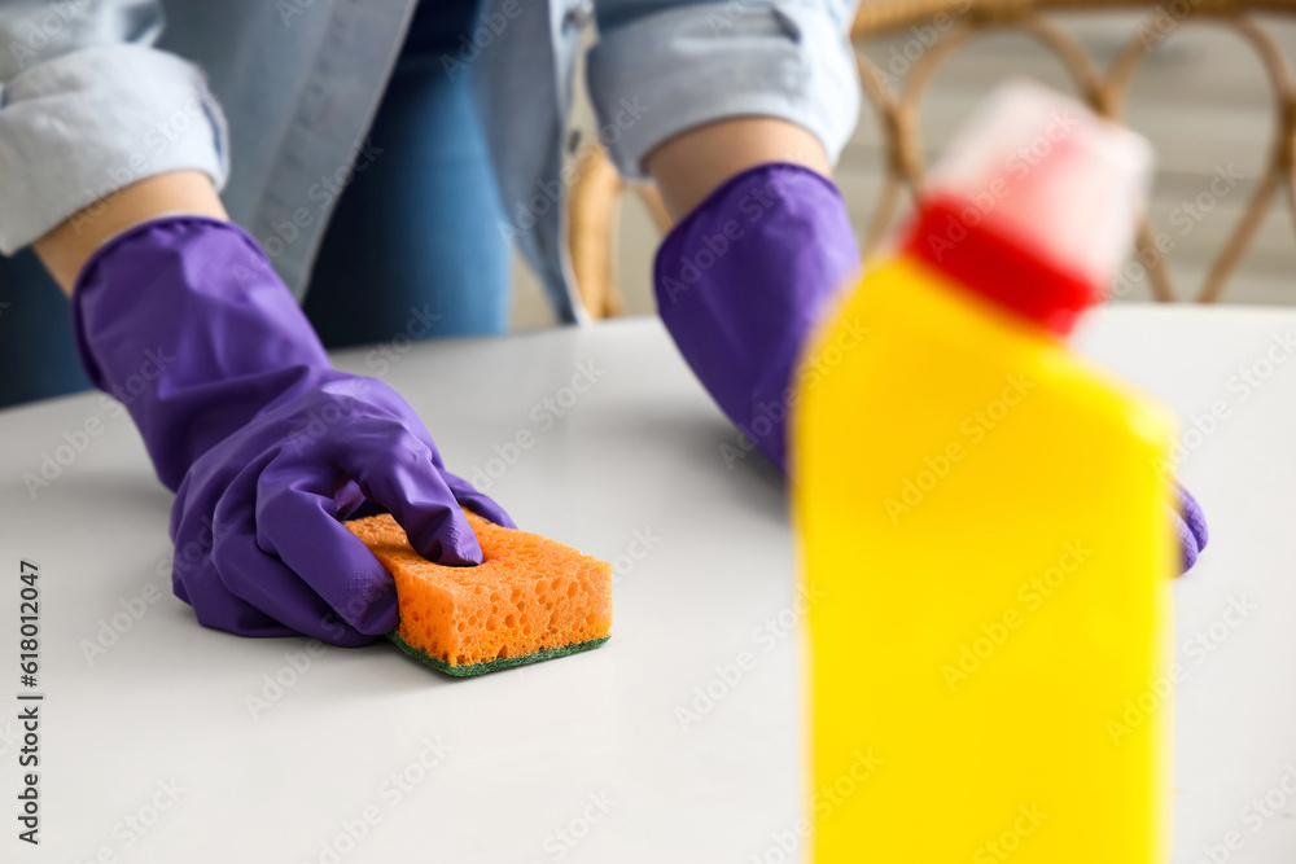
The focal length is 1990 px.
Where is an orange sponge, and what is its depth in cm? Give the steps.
Location: (494, 599)
Edges: (346, 526), (611, 614)
Size in the image = √((611 - 346)² + (614 - 526)²) = 279 px
Physical size ≈ 8.9 cm
Distance from the camera = focal length · physical size / size in the image = 1990 · 8.9 / 279 = 63.5 cm
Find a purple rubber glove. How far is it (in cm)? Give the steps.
Location: (774, 299)
Edges: (673, 229), (1186, 568)
Size in the image = √((1186 - 673)² + (568 - 229)²) = 615 px
Physical size ≈ 25.2 cm
Distance from the camera = focal length · physical size / size in the image = 1990 · 25.2 / 615 = 81.5 cm
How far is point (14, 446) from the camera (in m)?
0.85
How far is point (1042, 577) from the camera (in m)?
0.40
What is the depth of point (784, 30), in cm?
89.3
